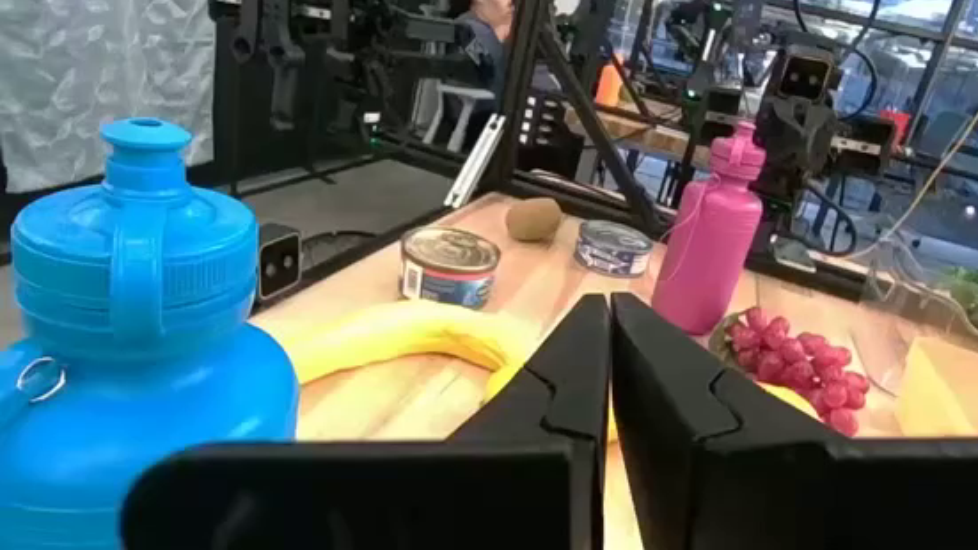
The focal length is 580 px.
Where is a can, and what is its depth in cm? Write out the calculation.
Location: (451, 258)
Endpoints: (404, 258), (495, 273)
Apparent span = sqrt((495 - 404)**2 + (273 - 258)**2) = 92 px
True span ~ 7.6 cm
Depth = focal length * true span / apparent span = 580 * 7.6 / 92 = 47.9 cm
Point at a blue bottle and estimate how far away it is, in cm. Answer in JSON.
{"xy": [144, 375], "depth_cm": 13.8}
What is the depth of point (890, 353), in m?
0.596
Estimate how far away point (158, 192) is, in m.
0.138
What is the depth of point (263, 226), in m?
0.424
